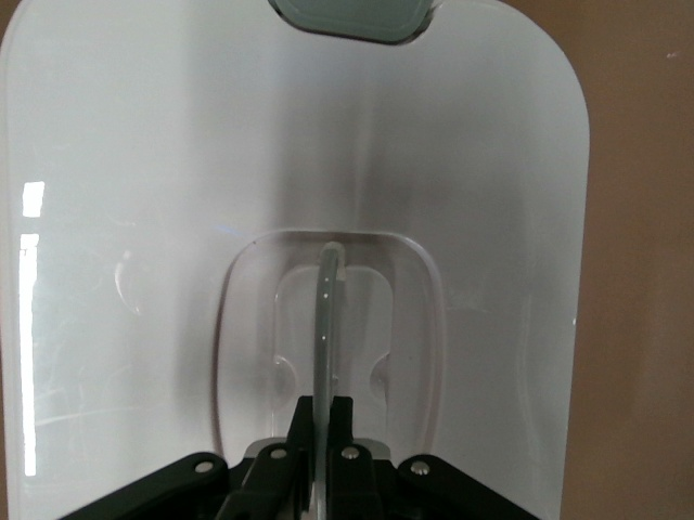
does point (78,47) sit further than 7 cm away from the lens Yes
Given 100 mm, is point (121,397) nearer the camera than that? No
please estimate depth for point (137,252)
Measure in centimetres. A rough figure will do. 19 cm.
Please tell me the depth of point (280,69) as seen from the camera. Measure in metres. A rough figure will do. About 0.19 m from the camera.
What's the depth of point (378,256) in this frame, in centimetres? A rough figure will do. I'd estimate 21 cm.
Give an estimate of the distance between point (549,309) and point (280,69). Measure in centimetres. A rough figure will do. Close to 18 cm.
